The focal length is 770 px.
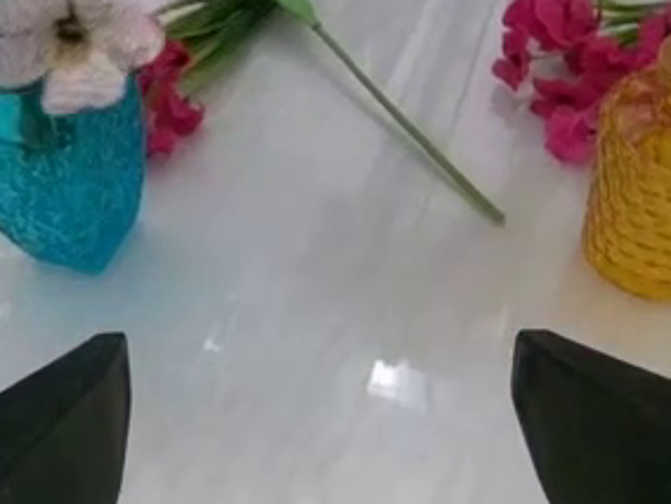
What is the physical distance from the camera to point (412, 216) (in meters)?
0.373

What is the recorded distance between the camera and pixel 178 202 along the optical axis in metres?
0.383

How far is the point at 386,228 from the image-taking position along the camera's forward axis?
14.44 inches

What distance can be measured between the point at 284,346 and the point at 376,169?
11.7 centimetres

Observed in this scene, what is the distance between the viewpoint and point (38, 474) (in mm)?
73

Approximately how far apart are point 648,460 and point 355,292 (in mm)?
263

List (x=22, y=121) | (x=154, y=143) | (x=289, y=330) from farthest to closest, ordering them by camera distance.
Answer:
(x=154, y=143), (x=289, y=330), (x=22, y=121)

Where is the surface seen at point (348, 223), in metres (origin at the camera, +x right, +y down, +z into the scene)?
(0.005, -0.014, 0.370)

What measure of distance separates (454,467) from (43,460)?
0.763 ft

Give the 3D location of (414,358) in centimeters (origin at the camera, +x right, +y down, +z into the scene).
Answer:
(3.1, 4.3, 31.9)

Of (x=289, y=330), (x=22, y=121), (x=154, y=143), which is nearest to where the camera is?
(x=22, y=121)

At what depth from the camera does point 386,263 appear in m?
0.352

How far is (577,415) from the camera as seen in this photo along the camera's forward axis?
9.3 centimetres

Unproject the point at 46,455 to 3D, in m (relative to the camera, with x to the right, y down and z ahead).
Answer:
(-0.029, 0.020, 0.074)

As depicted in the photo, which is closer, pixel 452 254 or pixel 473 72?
pixel 452 254

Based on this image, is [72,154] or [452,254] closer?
[72,154]

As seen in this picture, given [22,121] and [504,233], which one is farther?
[504,233]

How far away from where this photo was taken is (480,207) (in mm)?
375

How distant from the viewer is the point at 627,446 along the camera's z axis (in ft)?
0.273

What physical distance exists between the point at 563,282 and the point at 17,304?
244mm

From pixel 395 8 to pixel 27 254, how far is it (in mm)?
278

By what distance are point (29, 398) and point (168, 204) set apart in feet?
1.018

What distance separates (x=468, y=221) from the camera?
0.369m
